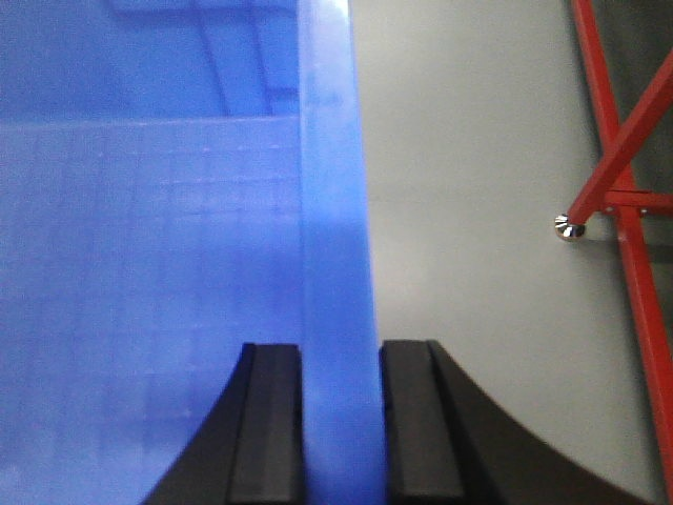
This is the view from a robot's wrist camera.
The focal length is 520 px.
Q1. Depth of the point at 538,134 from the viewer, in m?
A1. 1.470 m

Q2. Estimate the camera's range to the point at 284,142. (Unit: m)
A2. 0.319 m

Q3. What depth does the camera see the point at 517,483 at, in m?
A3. 0.067 m

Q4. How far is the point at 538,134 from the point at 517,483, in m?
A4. 1.542 m

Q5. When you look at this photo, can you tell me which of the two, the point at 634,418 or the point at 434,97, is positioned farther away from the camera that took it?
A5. the point at 434,97

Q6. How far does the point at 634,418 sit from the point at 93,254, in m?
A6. 1.261 m

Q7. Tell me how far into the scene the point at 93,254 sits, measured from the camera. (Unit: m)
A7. 0.281 m

